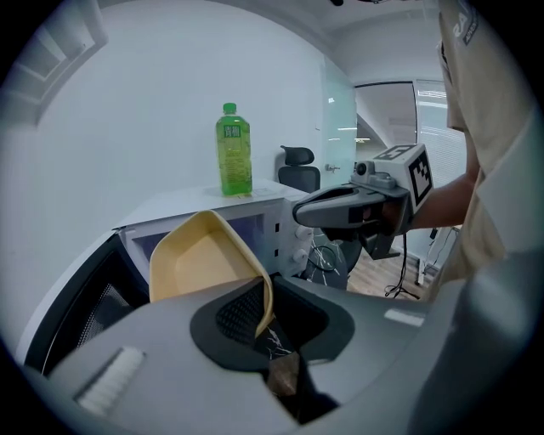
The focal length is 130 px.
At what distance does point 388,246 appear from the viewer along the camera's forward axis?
0.142 m

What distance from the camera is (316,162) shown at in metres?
1.279

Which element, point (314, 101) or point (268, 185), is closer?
point (268, 185)

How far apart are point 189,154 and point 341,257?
3.092 feet

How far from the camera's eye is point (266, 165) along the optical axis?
977 millimetres

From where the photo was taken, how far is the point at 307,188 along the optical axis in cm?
105.4

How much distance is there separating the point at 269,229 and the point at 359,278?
1550 mm

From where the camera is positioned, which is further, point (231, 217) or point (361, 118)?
point (361, 118)

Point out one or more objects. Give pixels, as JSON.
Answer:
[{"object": "container", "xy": [200, 259]}]

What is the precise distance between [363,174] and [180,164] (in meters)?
0.854

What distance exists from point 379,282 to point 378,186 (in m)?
1.725

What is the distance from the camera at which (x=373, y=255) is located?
0.151m

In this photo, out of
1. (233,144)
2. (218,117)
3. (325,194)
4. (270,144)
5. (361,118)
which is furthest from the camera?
(361,118)

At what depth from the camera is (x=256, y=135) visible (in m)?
0.846

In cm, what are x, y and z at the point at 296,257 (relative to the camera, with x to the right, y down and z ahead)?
(6.2, 10.5, 32.4)

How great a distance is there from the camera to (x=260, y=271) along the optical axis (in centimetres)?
10.6

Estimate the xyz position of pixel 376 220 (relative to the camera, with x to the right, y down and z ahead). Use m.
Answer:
(0.127, 0.004, 0.132)

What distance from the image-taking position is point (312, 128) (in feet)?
3.652
